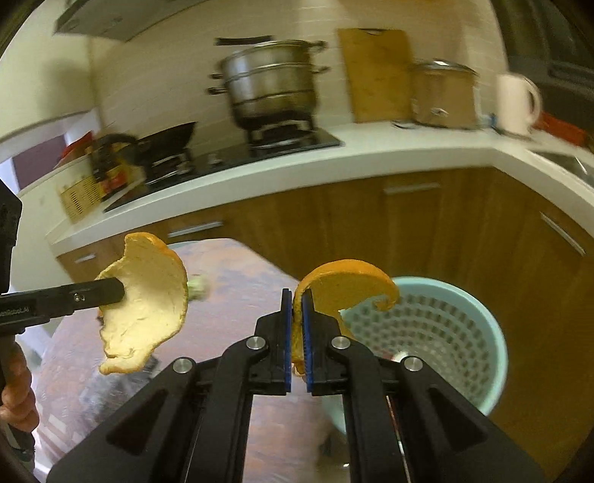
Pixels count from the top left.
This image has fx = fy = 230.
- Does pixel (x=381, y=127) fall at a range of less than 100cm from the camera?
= yes
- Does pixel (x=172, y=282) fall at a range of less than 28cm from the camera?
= yes
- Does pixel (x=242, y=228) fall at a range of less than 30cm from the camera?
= no
